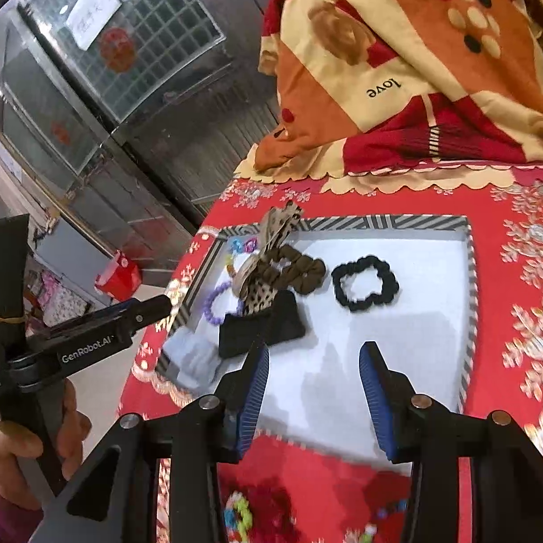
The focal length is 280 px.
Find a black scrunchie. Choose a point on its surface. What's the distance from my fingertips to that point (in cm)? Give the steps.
Where the fingertips would meet: pixel (312, 355), depth ~ 12.9 cm
Black scrunchie: pixel (389, 286), depth ~ 25.6 cm
Ahead = object depth - fingertip depth = 25.6 - 12.9 = 12.7 cm
Right of the fingertips ~ 7.5 cm
Down from the fingertips ~ -3.0 cm
Straight-line distance = sqrt(ahead**2 + right**2 + down**2) = sqrt(12.7**2 + 7.5**2 + (-3.0)**2) = 15.1 cm
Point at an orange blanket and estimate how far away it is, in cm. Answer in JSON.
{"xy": [399, 67], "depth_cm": 32.7}
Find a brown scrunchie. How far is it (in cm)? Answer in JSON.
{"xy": [305, 274], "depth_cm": 29.7}
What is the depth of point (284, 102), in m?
0.42
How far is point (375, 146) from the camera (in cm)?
36.2
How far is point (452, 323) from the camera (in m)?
0.22
